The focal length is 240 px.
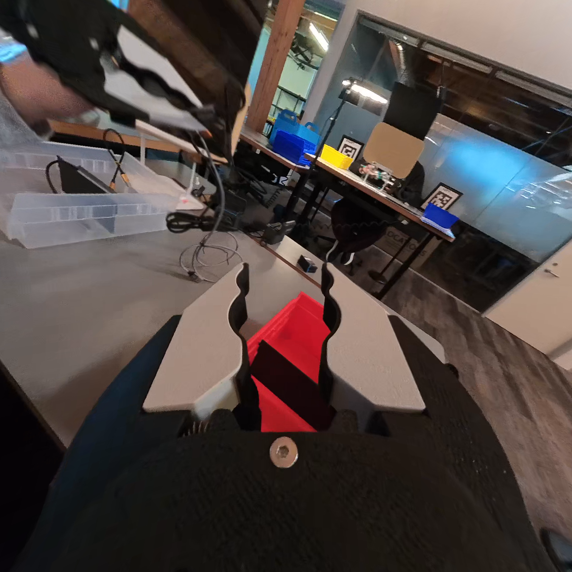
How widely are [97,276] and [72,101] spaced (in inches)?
9.95

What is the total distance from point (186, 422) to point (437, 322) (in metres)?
3.127

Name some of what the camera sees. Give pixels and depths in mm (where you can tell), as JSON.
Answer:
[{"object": "thin cable coil", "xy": [210, 256]}, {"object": "red bin", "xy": [297, 328], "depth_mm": 471}]

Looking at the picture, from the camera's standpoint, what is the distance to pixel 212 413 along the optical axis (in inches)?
2.43

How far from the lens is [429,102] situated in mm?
1290

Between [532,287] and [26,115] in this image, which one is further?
[532,287]

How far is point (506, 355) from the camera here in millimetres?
2752

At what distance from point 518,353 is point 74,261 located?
421.6 cm

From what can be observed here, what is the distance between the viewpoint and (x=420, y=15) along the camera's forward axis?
281.7 centimetres

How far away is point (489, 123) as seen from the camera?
2927 millimetres

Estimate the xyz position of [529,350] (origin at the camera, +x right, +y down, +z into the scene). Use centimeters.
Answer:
(327.7, 86.4, 322.9)

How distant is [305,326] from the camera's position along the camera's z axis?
0.461 meters

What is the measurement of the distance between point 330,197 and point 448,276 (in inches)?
87.92

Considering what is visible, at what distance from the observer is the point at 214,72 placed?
621mm

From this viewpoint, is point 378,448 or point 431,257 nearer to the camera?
point 378,448

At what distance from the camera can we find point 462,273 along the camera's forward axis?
11.590ft

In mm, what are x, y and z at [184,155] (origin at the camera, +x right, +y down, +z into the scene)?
(-437, -561, 1031)
